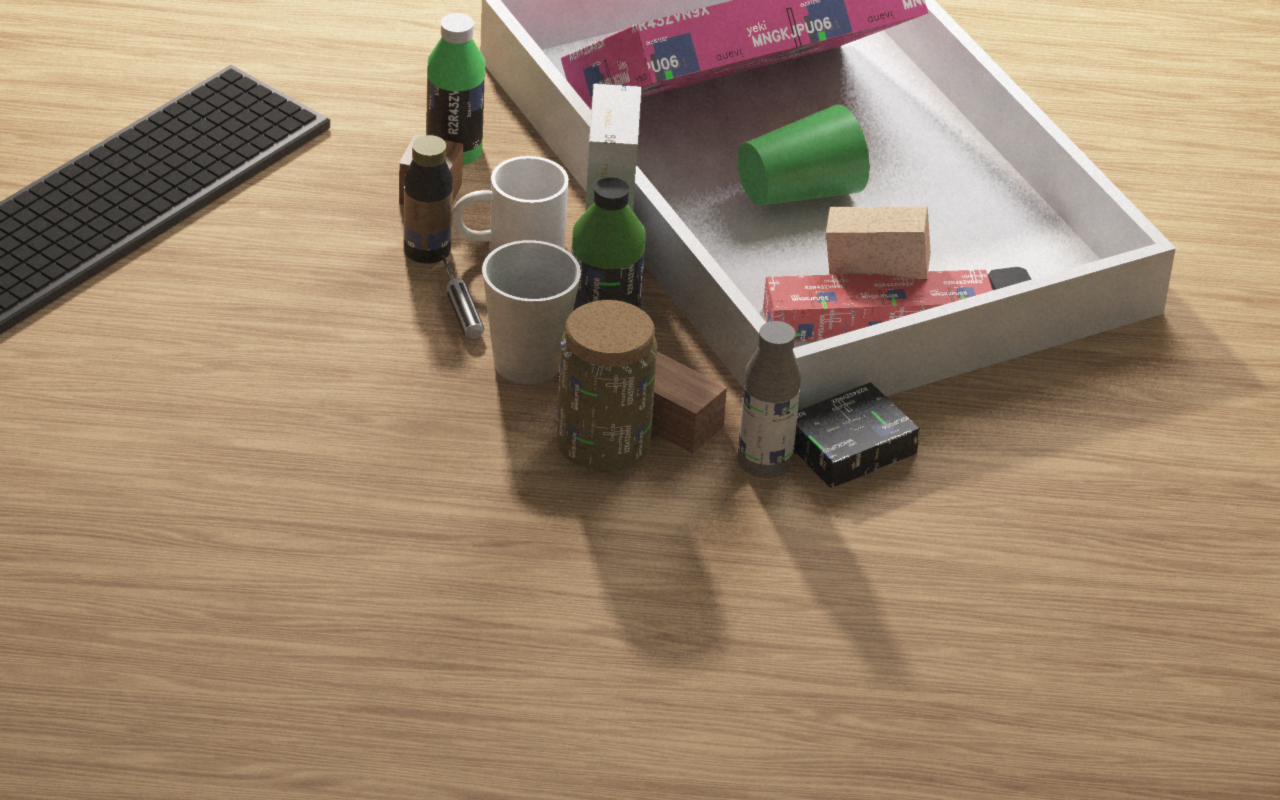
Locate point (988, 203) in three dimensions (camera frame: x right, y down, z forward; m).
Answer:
(0.325, -0.183, 3.463)

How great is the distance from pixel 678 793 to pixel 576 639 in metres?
0.18

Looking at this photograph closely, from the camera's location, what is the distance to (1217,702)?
2974 millimetres

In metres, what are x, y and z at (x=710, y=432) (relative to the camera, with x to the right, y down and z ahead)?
(0.060, 0.028, 3.185)

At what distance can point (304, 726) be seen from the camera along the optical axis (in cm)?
290.0

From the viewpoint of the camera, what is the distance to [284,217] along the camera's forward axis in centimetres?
339.5

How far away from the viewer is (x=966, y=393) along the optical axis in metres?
3.25

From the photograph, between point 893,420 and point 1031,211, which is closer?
point 893,420

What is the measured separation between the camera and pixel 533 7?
357.8 centimetres

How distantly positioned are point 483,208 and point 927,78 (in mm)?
485

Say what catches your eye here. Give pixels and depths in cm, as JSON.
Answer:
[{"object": "jar", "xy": [606, 386], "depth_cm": 308.0}, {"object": "box", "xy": [861, 299], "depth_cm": 328.3}]

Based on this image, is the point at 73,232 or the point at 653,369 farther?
the point at 73,232

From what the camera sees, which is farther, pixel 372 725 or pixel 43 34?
pixel 43 34

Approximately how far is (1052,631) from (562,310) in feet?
1.66

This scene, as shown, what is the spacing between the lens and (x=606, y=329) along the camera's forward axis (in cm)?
308.7

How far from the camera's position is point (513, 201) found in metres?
3.31

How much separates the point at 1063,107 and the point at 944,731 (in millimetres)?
873

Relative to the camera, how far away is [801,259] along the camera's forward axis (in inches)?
133.19
